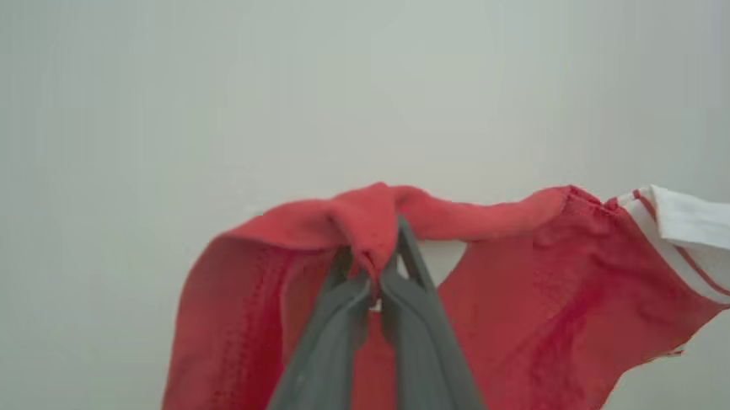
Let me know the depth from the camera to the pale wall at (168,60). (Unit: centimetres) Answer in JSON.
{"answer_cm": 24.8}
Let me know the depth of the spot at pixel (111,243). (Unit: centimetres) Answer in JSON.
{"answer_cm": 25.6}
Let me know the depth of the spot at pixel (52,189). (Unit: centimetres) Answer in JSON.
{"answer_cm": 24.0}
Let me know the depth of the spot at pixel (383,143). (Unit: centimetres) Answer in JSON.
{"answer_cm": 30.5}
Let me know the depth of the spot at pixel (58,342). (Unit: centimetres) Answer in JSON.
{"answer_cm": 25.4}
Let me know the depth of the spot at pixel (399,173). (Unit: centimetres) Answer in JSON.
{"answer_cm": 31.6}
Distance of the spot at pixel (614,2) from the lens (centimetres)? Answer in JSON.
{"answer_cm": 36.6}
